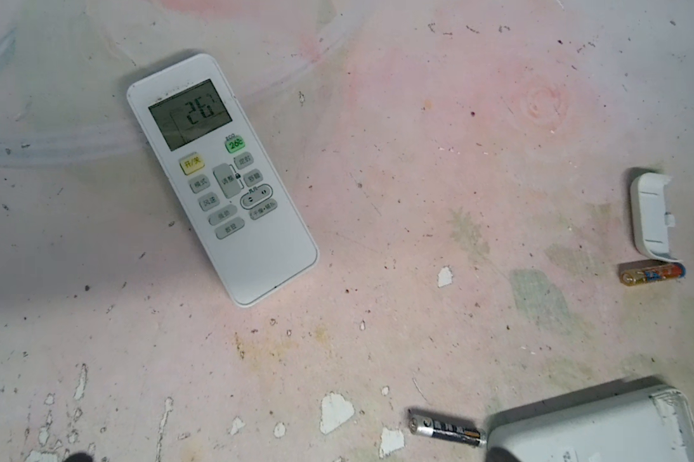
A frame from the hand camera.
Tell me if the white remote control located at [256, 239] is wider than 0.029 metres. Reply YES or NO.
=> YES
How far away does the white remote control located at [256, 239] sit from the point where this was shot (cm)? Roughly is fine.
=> 23 centimetres
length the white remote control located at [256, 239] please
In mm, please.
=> 131 millimetres
